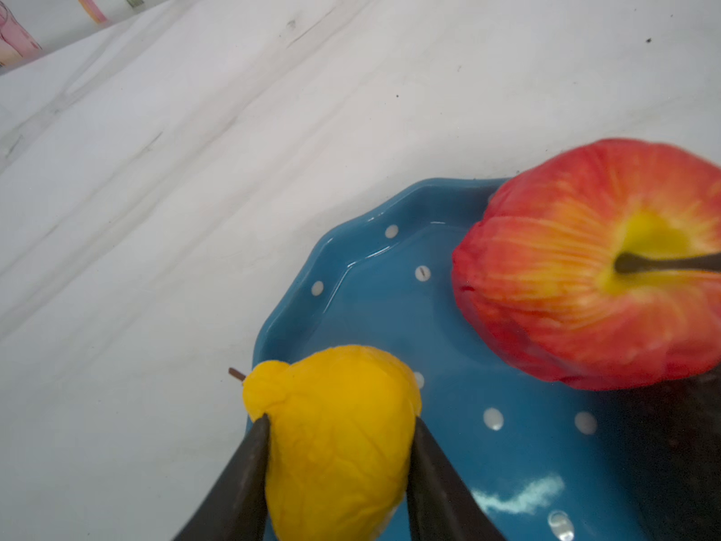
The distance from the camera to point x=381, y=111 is 180 mm.
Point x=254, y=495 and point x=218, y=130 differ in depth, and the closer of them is point x=254, y=495.
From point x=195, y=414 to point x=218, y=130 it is 161 mm.
